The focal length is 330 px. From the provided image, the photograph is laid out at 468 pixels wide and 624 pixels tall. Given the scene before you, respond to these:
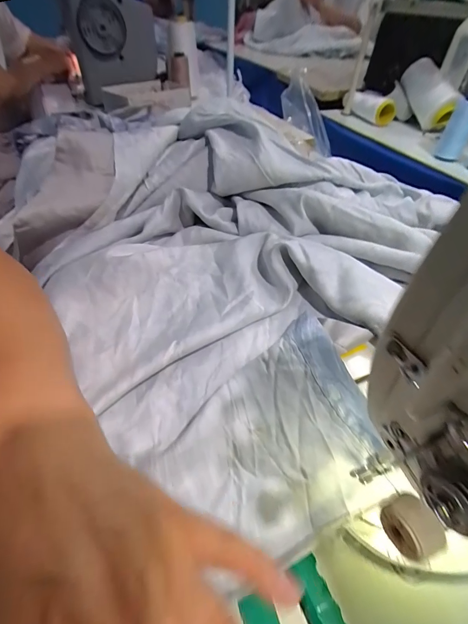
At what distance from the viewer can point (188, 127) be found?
47.1cm

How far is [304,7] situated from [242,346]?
1936mm

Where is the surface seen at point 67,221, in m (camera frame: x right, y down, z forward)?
(-0.193, -0.105, 0.377)

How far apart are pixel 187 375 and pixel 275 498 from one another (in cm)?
12.2

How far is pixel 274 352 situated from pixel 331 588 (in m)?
0.162

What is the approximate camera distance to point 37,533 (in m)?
0.117

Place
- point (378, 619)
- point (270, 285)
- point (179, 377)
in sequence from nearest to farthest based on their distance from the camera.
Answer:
1. point (378, 619)
2. point (179, 377)
3. point (270, 285)

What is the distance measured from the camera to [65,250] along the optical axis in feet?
1.278

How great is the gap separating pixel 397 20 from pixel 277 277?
2.971ft

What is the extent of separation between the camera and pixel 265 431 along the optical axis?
25.7 centimetres

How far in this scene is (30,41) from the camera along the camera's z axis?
1004mm

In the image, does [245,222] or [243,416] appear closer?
[243,416]

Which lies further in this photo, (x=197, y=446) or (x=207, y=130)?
(x=207, y=130)

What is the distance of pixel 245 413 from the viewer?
0.257 metres

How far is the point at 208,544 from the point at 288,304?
24.9cm

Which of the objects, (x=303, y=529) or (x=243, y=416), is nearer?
(x=303, y=529)

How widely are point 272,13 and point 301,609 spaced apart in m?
2.087

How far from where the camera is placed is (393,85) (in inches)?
32.04

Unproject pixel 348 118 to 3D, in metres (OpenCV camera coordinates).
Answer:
(0.299, -0.504, 0.850)

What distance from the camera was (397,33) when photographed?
83.5 cm

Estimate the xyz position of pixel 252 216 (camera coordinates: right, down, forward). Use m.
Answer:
(0.022, -0.116, 0.398)

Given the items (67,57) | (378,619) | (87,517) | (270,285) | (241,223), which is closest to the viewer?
(87,517)

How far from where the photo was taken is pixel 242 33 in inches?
61.52
